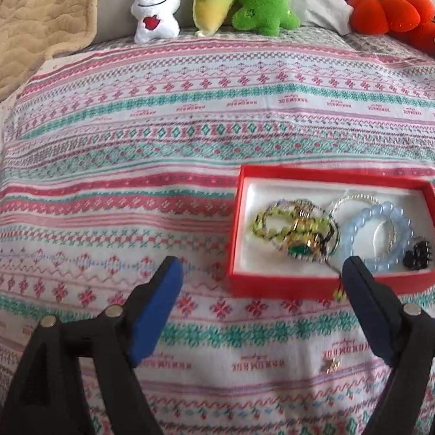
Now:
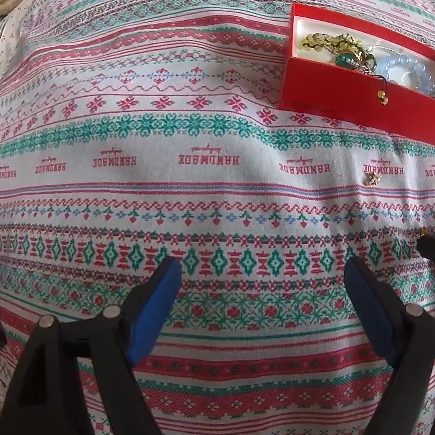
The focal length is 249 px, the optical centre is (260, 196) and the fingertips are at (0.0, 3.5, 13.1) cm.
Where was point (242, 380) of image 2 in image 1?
out of view
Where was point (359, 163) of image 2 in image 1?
[317, 352]
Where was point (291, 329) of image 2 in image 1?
out of view
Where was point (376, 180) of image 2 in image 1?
[336, 365]
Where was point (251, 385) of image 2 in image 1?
out of view
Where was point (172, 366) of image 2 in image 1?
out of view
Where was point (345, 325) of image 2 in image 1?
out of view
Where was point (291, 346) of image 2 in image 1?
out of view
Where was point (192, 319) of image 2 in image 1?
out of view
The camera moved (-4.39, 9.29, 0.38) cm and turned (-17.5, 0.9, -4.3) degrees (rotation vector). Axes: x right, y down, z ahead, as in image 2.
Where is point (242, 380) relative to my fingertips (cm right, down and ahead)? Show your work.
Same point in image 1: out of view, so can't triangulate
Depth by eye ≈ 11.7 cm
Right of the camera ≈ -1.1 cm
Down from the camera ≈ 10.8 cm
Offset = (right, down, depth) − fingertips = (-1.1, 10.8, 11.7) − (0.0, 3.5, 13.1) = (-1.1, 7.3, -1.4) cm
Between the fingers? no
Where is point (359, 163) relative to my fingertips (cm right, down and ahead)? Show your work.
Same point in image 1: (317, 352)
Lens distortion: too large to triangulate
Depth by eye ≈ 18.3 cm
Right of the camera ≈ 7.7 cm
Down from the camera ≈ -2.6 cm
Offset = (right, down, depth) − fingertips = (7.7, -2.6, 18.3) − (0.0, 3.5, 13.1) = (7.7, -6.1, 5.2) cm
Between the fingers? no
